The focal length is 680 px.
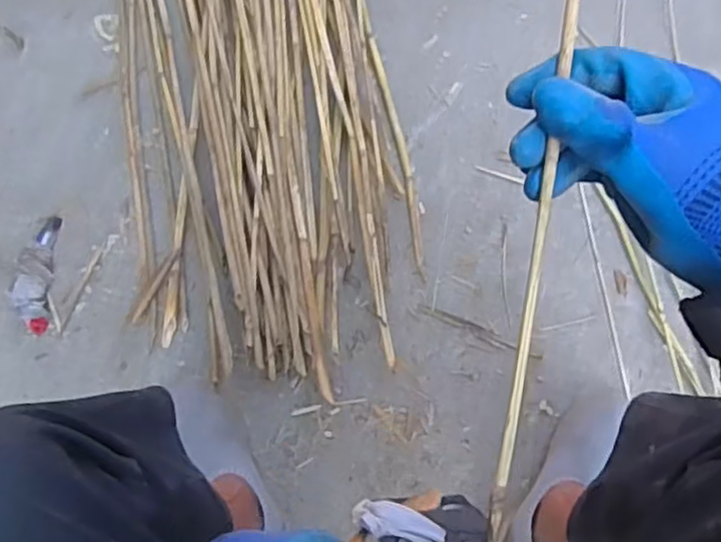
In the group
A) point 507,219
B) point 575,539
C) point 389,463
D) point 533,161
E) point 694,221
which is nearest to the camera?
point 694,221

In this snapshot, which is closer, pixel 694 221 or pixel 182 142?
pixel 694 221

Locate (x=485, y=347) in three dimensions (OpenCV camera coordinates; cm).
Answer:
(16.7, 10.2, 90.9)

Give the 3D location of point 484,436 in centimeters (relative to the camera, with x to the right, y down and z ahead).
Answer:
(15.8, 21.1, 86.6)

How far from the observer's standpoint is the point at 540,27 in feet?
3.337

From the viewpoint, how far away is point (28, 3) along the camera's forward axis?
102.9cm

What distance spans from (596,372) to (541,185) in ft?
2.109

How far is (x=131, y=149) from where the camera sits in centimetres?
96.5

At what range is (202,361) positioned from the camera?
2.947ft

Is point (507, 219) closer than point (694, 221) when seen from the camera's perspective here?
No

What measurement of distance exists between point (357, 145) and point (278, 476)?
1.471 ft

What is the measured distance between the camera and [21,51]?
1.006 m

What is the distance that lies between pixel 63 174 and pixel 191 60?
245mm

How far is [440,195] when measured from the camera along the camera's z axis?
3.175ft

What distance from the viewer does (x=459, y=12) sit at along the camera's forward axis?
1051 mm

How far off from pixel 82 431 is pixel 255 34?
67.4 cm

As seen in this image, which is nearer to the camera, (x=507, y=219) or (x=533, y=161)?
(x=533, y=161)

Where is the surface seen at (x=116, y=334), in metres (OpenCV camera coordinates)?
(-0.326, 0.084, 0.905)

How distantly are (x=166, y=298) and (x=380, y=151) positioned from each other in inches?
13.78

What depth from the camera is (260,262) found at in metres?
0.884

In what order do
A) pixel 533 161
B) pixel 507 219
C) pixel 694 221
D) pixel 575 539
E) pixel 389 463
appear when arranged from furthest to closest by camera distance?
pixel 507 219
pixel 389 463
pixel 575 539
pixel 533 161
pixel 694 221

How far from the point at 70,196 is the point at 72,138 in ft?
0.287

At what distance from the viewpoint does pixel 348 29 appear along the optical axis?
38.76 inches
